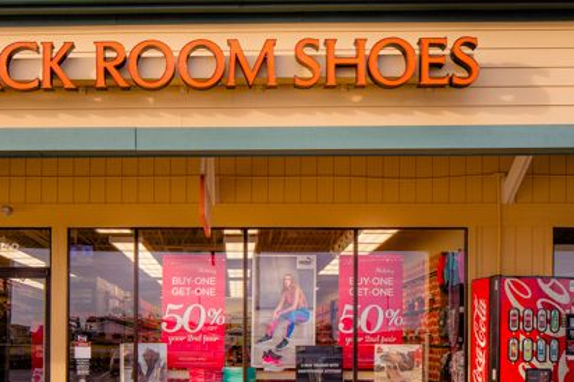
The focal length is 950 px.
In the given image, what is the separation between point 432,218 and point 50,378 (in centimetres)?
532

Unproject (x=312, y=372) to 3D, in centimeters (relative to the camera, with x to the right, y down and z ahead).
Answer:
(33, 235, 1227)

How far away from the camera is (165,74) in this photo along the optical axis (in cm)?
915

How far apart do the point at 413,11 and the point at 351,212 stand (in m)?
3.51

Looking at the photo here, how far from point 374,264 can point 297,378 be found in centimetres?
178

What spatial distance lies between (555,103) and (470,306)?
368 cm

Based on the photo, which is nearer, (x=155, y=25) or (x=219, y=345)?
(x=155, y=25)

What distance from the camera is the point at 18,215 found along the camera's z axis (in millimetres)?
12136

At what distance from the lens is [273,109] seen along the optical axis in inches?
367

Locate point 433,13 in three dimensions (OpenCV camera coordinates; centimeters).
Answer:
(144, -175, 955)

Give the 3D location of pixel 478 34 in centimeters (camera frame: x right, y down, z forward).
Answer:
(187, -154, 955)

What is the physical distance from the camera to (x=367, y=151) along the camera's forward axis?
371 inches

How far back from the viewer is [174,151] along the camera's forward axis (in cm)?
929

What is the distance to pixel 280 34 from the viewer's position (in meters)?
9.48

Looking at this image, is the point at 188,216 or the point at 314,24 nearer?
the point at 314,24

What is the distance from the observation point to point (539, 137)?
30.8 ft

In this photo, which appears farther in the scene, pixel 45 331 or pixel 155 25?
pixel 45 331

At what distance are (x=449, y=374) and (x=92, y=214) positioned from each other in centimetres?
503

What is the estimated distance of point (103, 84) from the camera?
29.9 feet

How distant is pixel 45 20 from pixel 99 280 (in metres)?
4.05

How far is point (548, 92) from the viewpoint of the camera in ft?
31.2
